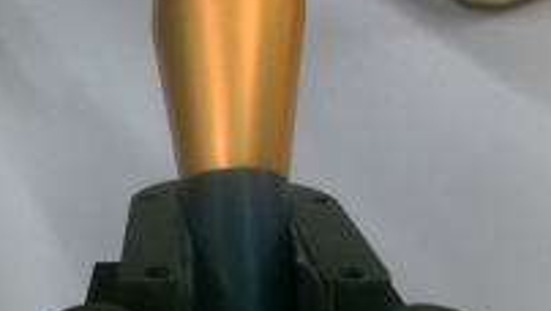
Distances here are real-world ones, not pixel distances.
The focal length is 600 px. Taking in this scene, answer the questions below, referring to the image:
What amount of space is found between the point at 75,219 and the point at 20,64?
8.8cm

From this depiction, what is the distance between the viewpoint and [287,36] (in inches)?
3.25

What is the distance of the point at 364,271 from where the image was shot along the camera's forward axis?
73mm

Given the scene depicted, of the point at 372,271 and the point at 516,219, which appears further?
the point at 516,219

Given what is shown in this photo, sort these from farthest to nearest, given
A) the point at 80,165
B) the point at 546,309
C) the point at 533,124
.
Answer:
the point at 533,124 → the point at 80,165 → the point at 546,309

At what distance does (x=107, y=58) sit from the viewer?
243 millimetres

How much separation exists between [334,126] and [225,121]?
0.499 ft

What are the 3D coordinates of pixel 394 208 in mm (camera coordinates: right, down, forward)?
(38, 18, 202)

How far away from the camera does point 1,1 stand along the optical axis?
0.872ft

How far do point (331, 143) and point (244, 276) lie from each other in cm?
14.9

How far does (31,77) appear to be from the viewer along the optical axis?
0.23 m

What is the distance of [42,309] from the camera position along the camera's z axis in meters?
0.16

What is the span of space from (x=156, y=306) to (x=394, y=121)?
6.89 inches

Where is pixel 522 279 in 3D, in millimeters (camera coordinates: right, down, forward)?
(72, 37, 187)

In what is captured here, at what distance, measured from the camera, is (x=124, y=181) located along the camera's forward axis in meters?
0.20

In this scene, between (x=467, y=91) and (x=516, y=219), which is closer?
(x=516, y=219)

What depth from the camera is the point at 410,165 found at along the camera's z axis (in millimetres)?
215

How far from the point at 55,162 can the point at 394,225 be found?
0.383 ft

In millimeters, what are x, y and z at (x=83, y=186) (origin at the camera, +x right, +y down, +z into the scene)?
(-66, 11, 196)

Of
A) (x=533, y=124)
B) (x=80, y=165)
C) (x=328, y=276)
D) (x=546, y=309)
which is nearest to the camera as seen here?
(x=328, y=276)

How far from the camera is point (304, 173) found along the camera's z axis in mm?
208

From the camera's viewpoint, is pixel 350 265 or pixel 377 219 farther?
pixel 377 219
